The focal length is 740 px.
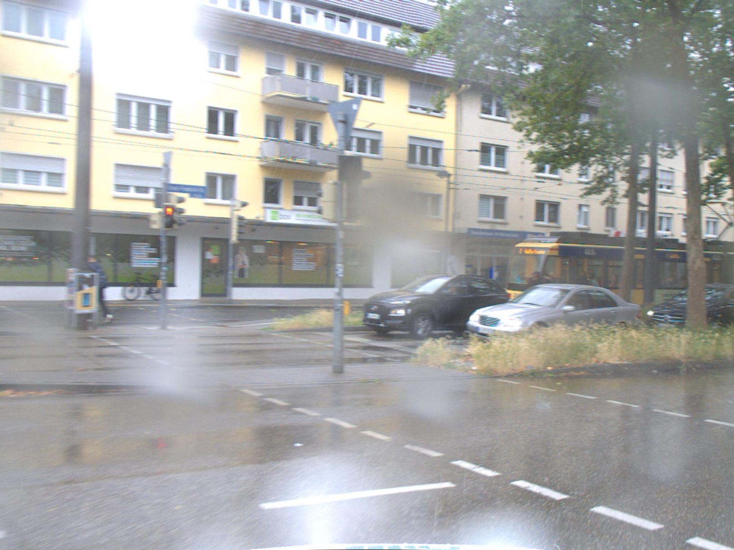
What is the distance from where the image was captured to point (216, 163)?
32653 mm

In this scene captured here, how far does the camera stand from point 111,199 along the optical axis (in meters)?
30.2

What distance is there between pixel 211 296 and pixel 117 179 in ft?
20.4

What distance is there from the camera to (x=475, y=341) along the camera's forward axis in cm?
1389

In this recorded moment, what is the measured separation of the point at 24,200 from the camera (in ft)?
93.1

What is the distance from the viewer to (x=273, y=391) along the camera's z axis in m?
9.59

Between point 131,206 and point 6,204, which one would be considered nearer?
point 6,204

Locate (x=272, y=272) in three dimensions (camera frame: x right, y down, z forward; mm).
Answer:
(-4383, -106, 34470)

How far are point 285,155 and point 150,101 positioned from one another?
6.09 metres

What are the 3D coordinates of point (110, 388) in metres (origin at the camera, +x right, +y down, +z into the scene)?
(-3.16, 1.34, 9.12)

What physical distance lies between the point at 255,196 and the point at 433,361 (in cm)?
2215

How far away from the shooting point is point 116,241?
30317mm

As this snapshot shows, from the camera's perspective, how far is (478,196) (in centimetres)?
4125

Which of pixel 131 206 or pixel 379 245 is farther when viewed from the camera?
pixel 379 245

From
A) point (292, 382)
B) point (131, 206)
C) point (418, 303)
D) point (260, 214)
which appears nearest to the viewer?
point (292, 382)

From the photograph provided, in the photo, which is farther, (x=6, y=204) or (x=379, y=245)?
(x=379, y=245)

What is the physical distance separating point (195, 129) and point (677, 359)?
939 inches

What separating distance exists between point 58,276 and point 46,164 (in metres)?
4.20

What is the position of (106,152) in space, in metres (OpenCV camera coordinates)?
(-10.59, -4.74, 30.02)

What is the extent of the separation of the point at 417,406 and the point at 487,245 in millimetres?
33680

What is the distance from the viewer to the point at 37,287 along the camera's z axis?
28713 mm

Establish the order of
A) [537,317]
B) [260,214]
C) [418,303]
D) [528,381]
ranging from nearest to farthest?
1. [528,381]
2. [537,317]
3. [418,303]
4. [260,214]

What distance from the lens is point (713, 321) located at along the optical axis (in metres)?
18.2
